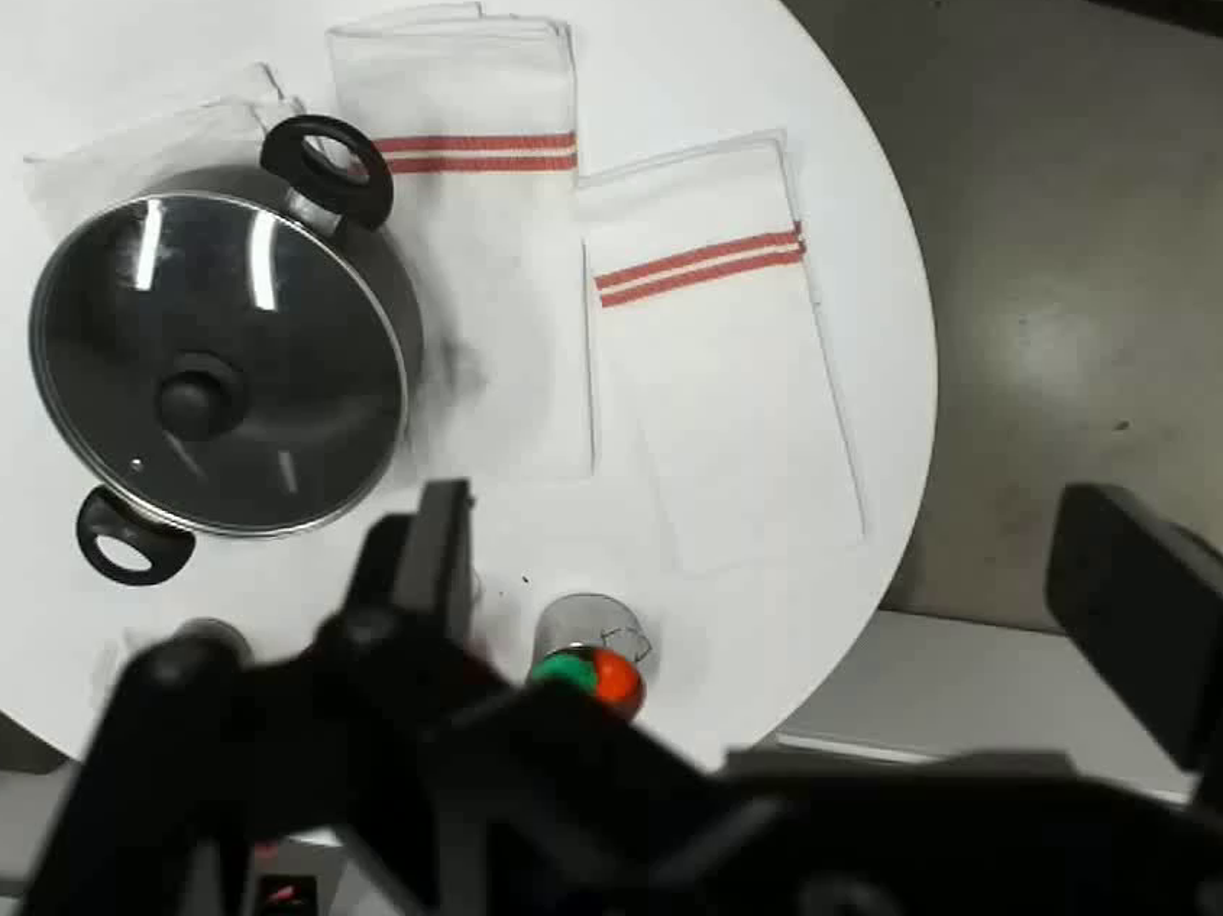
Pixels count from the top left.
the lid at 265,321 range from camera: 65.3 centimeters
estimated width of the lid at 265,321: 24.1 centimeters
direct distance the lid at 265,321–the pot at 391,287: 8.3 centimeters
